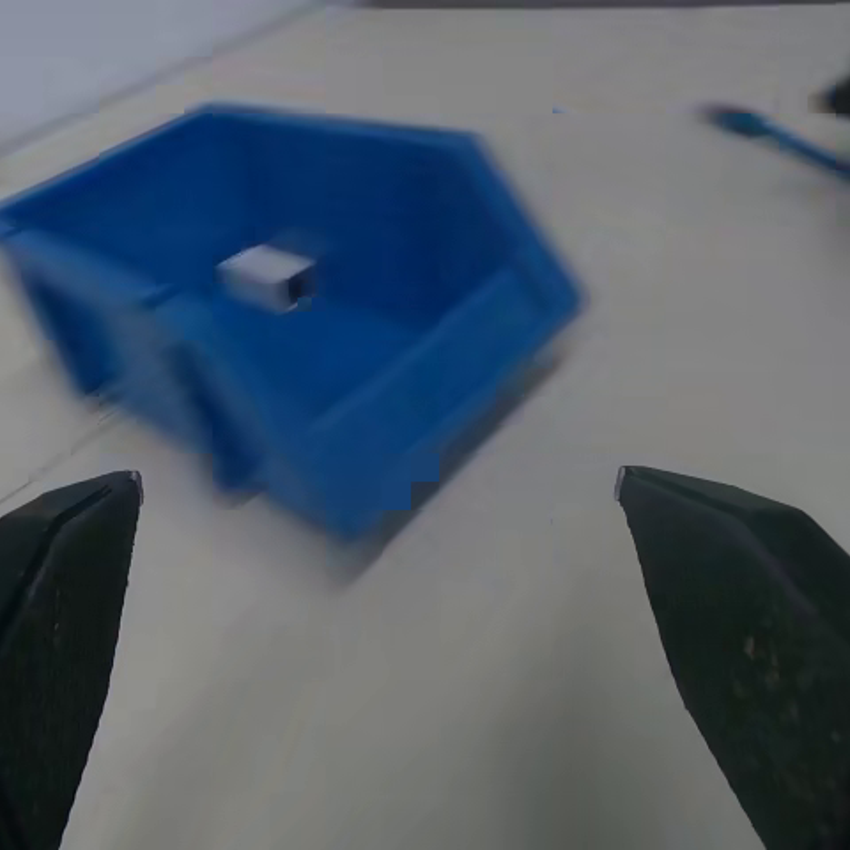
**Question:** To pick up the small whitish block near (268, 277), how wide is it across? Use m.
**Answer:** 0.03 metres.

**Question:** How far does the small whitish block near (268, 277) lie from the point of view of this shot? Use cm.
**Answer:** 30 centimetres.

